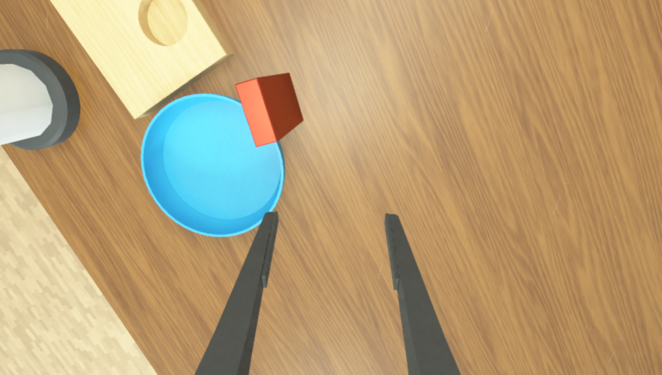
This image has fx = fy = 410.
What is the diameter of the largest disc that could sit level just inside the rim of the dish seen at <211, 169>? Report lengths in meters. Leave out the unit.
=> 0.12
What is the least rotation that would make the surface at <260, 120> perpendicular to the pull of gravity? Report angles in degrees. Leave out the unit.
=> 0
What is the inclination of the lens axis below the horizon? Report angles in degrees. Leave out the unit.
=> 72
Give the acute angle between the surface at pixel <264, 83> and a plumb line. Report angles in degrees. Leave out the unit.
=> 0
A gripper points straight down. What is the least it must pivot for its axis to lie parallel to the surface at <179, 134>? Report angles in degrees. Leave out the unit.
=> 90
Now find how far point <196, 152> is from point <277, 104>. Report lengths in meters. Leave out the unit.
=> 0.13
